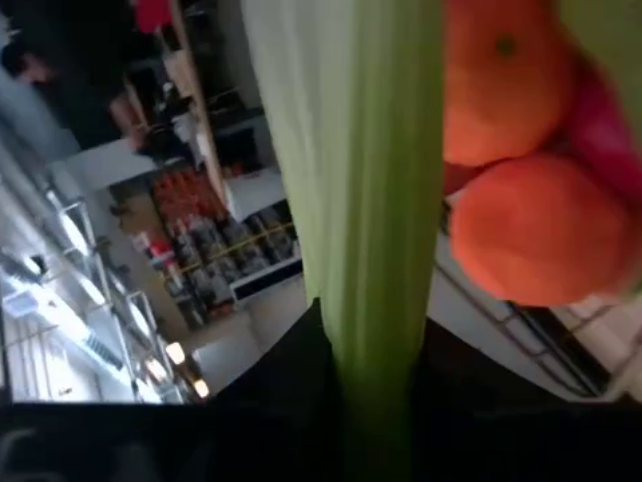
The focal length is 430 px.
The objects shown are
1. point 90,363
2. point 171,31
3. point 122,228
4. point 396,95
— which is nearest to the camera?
point 396,95

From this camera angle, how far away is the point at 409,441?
0.08 metres

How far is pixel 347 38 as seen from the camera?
0.243 feet

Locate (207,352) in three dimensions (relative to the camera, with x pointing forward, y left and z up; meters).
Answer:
(4.327, 1.129, -1.117)

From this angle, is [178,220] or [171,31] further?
[178,220]

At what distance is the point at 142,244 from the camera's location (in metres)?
4.29

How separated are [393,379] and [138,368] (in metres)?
4.45

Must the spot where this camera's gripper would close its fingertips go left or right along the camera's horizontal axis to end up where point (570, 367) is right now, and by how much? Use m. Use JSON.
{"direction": "right", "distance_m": 0.200}

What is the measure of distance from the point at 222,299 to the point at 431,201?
4.46 metres

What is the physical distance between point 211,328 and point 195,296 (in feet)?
1.18

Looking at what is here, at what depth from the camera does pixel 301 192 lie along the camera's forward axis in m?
0.10

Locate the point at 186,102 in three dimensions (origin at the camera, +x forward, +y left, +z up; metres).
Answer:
(2.304, 0.712, 0.734)

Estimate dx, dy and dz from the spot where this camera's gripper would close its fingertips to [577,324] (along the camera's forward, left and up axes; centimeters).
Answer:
(25.4, -20.7, -5.1)

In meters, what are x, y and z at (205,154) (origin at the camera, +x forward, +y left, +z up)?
(2.748, 0.731, 0.545)

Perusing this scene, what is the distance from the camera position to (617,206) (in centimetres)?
18.7

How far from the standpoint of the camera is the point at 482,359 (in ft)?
0.23

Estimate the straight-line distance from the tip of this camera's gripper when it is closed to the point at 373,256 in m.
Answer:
0.04

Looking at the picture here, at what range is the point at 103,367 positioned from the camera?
3761 millimetres

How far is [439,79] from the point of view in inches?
2.91

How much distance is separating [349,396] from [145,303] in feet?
14.98

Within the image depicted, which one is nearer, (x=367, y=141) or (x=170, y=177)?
(x=367, y=141)

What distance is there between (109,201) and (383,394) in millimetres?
4700

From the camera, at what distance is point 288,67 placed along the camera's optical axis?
9.9 cm

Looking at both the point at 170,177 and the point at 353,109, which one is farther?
the point at 170,177

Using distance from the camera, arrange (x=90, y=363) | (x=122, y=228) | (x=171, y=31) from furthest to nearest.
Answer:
(x=122, y=228) > (x=90, y=363) > (x=171, y=31)

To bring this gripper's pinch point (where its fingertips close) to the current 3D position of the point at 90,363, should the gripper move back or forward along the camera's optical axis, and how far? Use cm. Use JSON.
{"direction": "forward", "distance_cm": 355.7}

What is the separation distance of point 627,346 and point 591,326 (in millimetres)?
31
